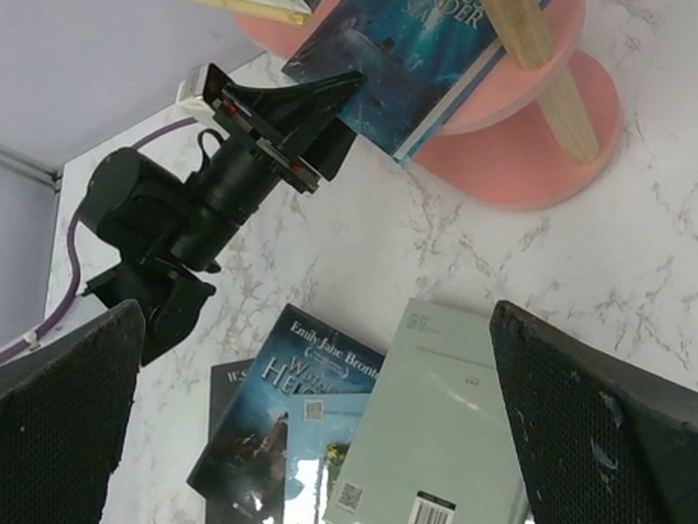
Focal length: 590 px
In the left-right direction, the teal book at column 430, row 485 is displaced from the claw by 0.093 metres right.
Looking down the gripper's axis, the fingertips are behind the teal book at column 430, row 485 by 0.073 metres.
